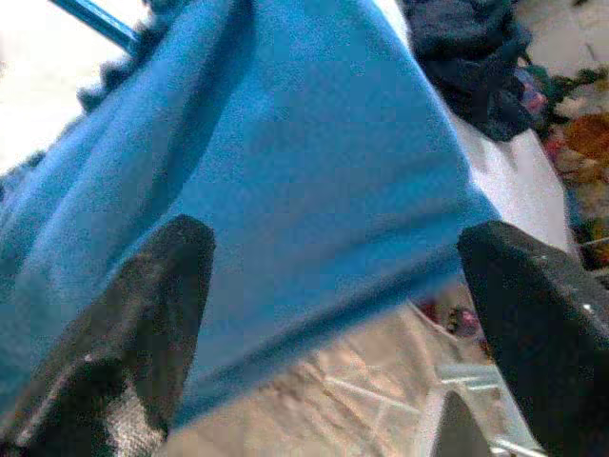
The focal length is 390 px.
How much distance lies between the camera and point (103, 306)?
0.206 feet

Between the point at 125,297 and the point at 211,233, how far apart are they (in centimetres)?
3.8

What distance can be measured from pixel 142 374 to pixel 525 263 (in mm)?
72

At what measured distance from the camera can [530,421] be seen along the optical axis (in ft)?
0.245

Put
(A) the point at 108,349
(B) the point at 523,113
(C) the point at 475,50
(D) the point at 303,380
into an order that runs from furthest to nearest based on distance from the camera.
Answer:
(D) the point at 303,380 → (B) the point at 523,113 → (C) the point at 475,50 → (A) the point at 108,349

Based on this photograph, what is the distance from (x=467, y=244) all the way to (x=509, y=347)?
1.12 inches

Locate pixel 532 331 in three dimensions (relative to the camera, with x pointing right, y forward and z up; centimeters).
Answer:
(4.3, 7.3, -2.1)

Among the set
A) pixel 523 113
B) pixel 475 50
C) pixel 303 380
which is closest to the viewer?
pixel 475 50

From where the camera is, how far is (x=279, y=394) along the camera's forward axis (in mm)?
937

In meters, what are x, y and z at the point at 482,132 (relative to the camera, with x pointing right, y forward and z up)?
(0.243, 0.523, 0.123)

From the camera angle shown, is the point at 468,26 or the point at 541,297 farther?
the point at 468,26

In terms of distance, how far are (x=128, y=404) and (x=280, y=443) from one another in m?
0.980

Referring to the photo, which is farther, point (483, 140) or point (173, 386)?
point (483, 140)

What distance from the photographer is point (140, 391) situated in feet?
0.200

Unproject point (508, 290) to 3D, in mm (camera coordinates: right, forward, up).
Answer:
(43, 81, -14)

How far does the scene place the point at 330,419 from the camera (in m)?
1.001

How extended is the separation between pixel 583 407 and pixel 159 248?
80mm

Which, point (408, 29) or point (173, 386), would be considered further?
point (408, 29)

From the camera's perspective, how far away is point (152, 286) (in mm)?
65

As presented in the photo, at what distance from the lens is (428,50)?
0.436 m

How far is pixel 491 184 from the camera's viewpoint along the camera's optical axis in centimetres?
47.6

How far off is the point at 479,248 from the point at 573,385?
0.037m

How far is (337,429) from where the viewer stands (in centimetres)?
100.4
